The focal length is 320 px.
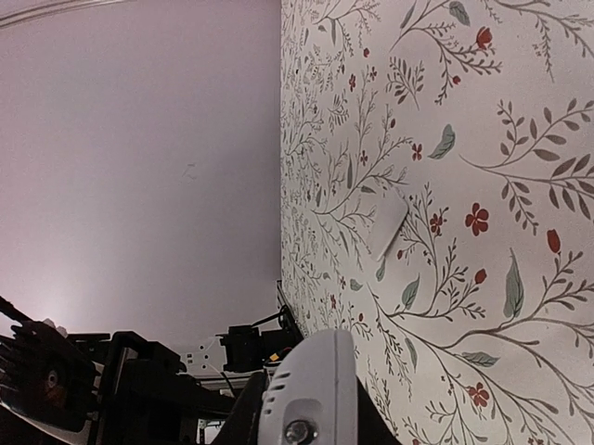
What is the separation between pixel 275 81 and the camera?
690 millimetres

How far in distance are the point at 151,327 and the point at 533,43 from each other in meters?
0.878

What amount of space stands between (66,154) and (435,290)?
79.2 cm

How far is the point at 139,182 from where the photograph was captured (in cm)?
66.6

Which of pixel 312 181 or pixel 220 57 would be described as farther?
pixel 220 57

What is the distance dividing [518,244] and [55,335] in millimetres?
197

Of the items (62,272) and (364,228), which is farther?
(62,272)

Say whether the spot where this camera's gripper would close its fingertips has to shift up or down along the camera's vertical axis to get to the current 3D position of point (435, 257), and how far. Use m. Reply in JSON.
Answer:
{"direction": "up", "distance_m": 0.031}

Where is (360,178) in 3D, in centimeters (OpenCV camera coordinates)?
(5.7, -3.9, 28.6)

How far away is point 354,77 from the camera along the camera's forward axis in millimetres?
281

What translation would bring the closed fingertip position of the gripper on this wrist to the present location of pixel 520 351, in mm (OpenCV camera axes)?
(101, 8, 20)

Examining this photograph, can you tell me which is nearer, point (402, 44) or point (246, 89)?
point (402, 44)

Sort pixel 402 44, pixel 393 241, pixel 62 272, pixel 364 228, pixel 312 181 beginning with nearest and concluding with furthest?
pixel 402 44 < pixel 393 241 < pixel 364 228 < pixel 312 181 < pixel 62 272

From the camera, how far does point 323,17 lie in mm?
347

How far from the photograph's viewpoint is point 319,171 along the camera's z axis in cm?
40.9

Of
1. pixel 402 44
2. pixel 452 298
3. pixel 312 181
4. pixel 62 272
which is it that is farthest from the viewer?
pixel 62 272

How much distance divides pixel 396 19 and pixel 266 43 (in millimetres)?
565

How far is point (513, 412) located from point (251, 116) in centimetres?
70.6

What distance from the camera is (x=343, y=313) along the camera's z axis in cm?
34.3

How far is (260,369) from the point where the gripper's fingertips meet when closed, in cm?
49.5

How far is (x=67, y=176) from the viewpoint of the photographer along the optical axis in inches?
24.22

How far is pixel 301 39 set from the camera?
45.6 cm

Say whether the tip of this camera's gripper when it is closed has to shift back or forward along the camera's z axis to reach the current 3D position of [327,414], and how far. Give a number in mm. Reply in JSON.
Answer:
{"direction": "back", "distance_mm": 36}

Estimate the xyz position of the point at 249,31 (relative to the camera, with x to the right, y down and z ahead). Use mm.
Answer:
(-117, -448, 654)

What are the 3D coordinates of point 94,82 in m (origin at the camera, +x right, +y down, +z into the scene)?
(-0.479, -0.324, 0.589)

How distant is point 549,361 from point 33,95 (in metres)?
0.957

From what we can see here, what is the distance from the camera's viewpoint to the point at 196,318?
76.0 cm
